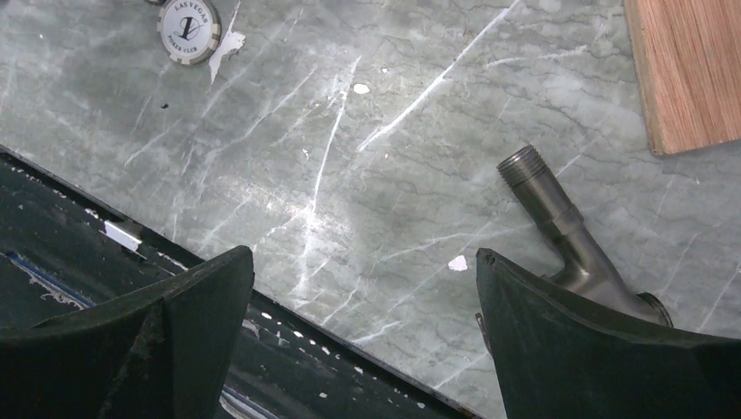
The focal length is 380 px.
depth to the wooden board near <685, 30>	15.6cm.
the wooden board near <685, 30> horizontal side vs hand	Right.
